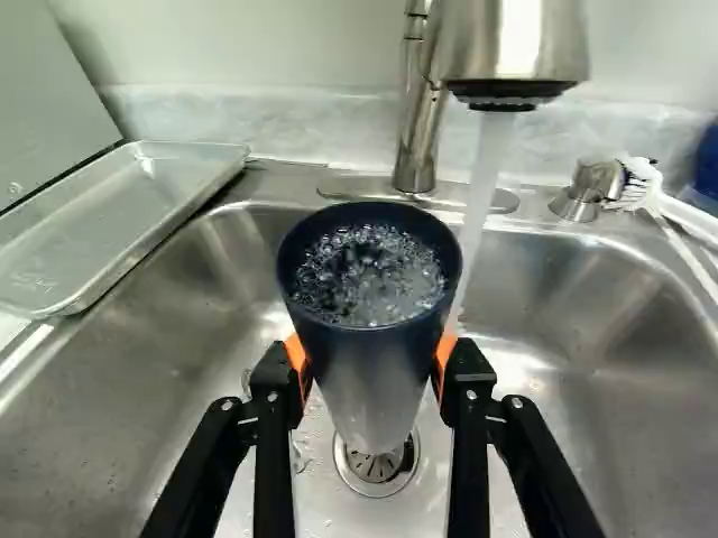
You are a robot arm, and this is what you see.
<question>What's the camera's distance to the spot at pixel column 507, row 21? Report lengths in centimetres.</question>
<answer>8.4 centimetres.</answer>
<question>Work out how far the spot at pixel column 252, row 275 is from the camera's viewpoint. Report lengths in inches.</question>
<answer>16.5 inches.</answer>
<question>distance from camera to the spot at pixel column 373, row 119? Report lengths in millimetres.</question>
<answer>374 millimetres.</answer>
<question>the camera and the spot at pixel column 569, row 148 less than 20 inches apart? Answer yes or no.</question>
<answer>Yes.</answer>
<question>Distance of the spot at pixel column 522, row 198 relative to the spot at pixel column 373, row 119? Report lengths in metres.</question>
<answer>0.227 metres.</answer>
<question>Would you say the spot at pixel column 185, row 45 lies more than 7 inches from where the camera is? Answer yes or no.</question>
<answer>Yes.</answer>
